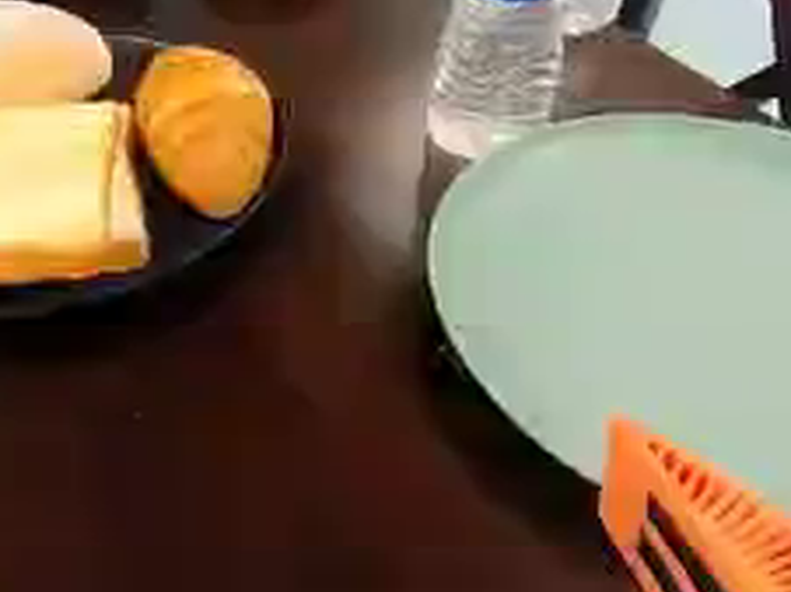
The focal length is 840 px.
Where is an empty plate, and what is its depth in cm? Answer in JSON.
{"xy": [782, 334], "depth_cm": 32.2}
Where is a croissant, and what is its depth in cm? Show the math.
Location: (208, 131)
Endpoints: (132, 106), (275, 154)
Size in the image = √((275 - 132)² + (154 - 106)²) = 151 px
Actual size ≈ 7.6 cm
Depth = focal length · actual size / size in the image = 840 · 7.6 / 151 = 42.3 cm
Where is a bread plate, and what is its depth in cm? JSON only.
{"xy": [33, 306], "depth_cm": 32.8}
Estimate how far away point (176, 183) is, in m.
0.383
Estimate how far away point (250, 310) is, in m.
0.347
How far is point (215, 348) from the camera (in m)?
0.330
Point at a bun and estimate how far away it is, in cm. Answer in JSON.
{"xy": [12, 54], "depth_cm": 42.9}
